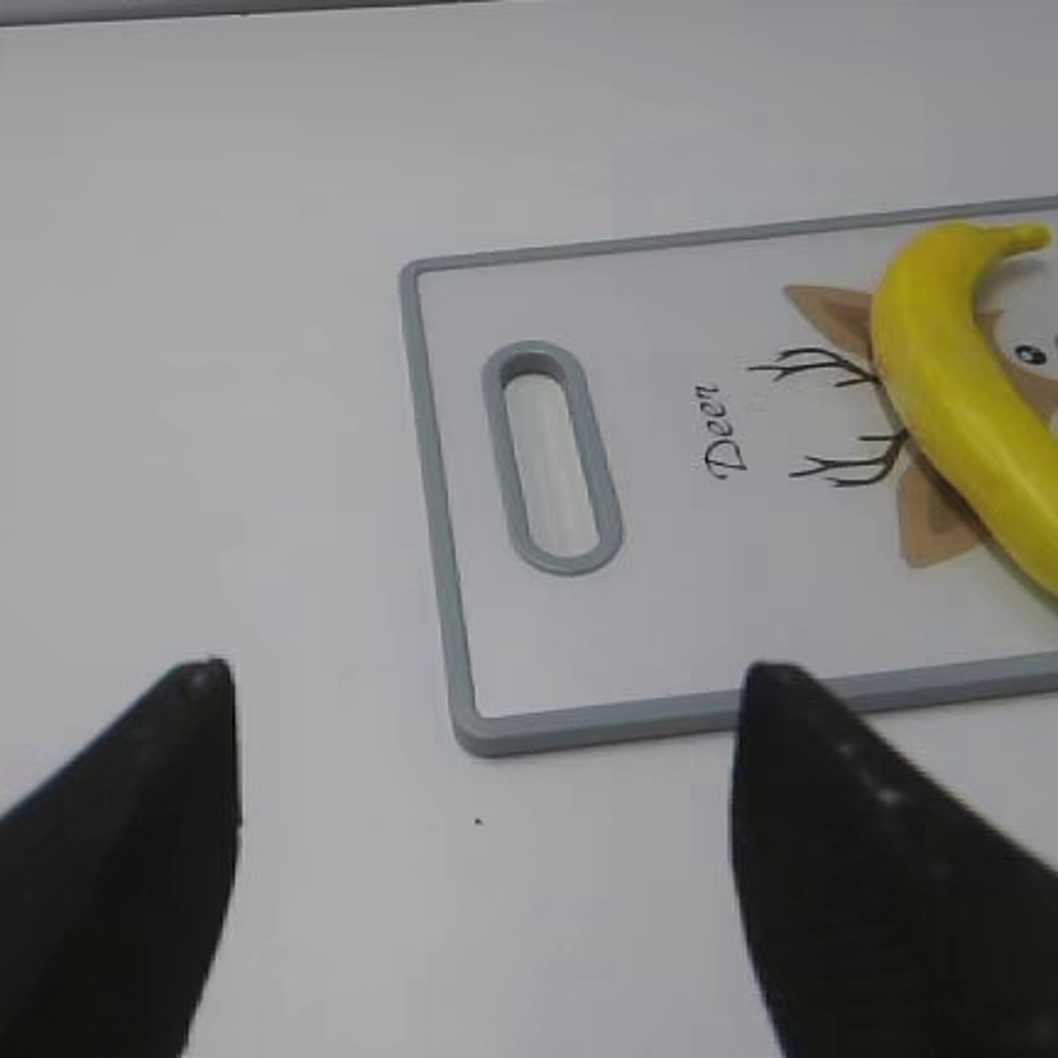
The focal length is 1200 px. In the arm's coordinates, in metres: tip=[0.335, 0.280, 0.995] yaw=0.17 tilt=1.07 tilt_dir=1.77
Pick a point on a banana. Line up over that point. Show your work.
Banana: at (1051, 517)
Where the gripper would land: below the image
Gap right in the image ~ 0.170 m
Gap up in the image ~ 0.172 m
Image right, in the arm's axes = (cos(yaw), sin(yaw)) = (cos(0.17), sin(0.17)) = (0.986, 0.169)
Image up, in the arm's axes = (-sin(yaw), cos(yaw)) = (-0.169, 0.986)
Move = gap right * image right + gap up * image up = 0.170 * (0.986, 0.169) + 0.172 * (-0.169, 0.986) = (0.139, 0.198) m
New position = tip + move = (0.335, 0.280) + (0.139, 0.198) = (0.474, 0.478) m
Distance to move = sqrt(0.139**2 + 0.198**2) = 0.242 m
Lined up already (within 0.02 m)? 0.242 >= 0.02, so no
